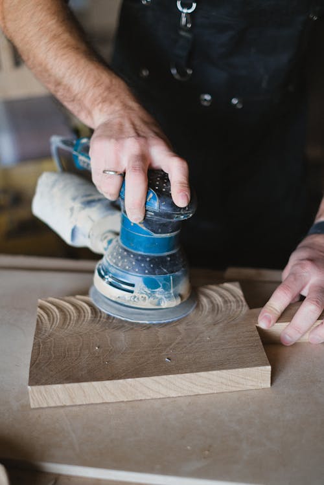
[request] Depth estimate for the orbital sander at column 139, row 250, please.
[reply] 94.3 cm
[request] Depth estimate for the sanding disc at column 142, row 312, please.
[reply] 95.2 cm
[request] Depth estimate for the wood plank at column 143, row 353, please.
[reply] 90.1 cm
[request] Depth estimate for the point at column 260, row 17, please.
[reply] 113.7 cm
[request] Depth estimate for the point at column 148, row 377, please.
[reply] 86.5 cm
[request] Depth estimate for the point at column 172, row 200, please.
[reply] 89.9 cm
